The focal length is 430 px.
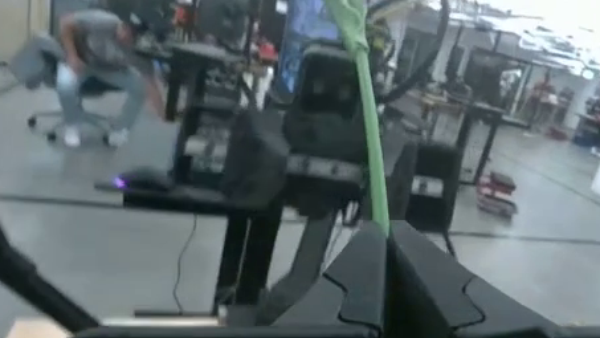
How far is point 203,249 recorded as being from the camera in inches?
100.66

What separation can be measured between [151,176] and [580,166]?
5337 mm

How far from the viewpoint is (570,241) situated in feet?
12.237

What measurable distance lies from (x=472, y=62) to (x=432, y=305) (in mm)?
5002

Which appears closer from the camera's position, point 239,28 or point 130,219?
point 130,219

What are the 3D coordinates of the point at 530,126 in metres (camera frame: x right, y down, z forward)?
(2.700, -0.496, 4.777)

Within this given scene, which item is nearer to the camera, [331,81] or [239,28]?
[331,81]

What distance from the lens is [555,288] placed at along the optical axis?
2852 mm

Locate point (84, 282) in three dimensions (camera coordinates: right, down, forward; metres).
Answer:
(-0.992, 0.527, 2.095)

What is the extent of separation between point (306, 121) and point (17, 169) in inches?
130.59

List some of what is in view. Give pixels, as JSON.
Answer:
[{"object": "green stem", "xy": [368, 109]}]

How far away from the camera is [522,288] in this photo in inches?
109.06

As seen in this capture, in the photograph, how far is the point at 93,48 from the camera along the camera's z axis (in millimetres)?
3468

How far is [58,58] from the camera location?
11.892ft

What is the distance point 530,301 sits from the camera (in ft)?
8.608

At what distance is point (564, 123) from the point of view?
186.99 inches

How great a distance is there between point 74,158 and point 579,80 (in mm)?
5110

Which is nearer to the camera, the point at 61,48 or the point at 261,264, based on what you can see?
the point at 261,264
